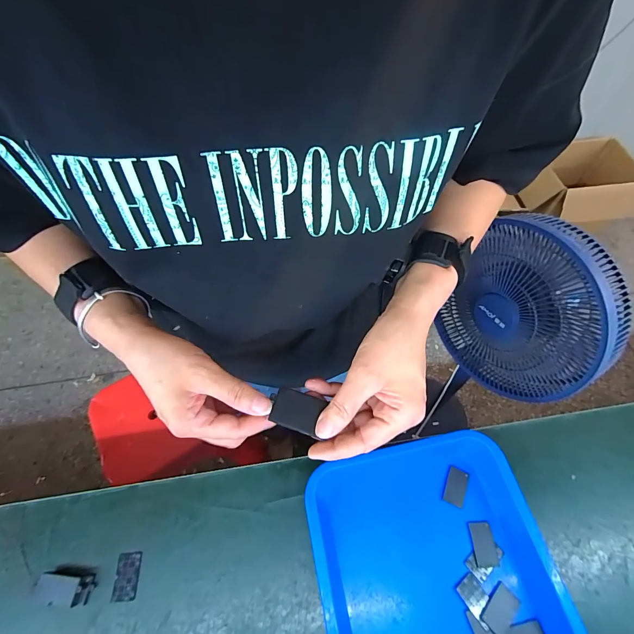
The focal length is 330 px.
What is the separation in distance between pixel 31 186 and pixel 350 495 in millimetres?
477

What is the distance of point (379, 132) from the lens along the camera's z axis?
0.651 feet

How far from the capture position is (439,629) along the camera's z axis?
0.385 metres

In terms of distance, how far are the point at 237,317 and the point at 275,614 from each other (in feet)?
1.241

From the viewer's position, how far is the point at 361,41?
163 millimetres

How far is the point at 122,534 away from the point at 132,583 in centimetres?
5.7

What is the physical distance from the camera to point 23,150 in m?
0.194

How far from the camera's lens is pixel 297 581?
0.414 metres

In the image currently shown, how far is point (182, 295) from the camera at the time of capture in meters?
0.259

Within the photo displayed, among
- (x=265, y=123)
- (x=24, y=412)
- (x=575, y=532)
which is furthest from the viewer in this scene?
(x=24, y=412)

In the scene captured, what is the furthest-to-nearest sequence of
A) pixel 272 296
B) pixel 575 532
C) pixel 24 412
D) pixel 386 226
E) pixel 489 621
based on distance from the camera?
1. pixel 24 412
2. pixel 575 532
3. pixel 489 621
4. pixel 272 296
5. pixel 386 226

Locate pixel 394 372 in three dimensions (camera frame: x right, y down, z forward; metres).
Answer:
(0.058, 0.041, 0.246)

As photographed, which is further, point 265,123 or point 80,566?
point 80,566

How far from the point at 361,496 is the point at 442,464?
12.4cm

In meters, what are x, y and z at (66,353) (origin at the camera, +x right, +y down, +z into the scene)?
(-1.017, 0.149, 1.342)

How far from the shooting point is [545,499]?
449 mm

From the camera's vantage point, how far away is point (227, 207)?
0.218 meters

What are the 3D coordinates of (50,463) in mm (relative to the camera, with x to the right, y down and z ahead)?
(-913, 501, 1133)

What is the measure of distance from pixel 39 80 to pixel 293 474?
0.474 m

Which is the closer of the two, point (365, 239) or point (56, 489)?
point (365, 239)

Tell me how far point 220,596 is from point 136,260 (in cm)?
42.2

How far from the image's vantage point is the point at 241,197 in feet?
0.710
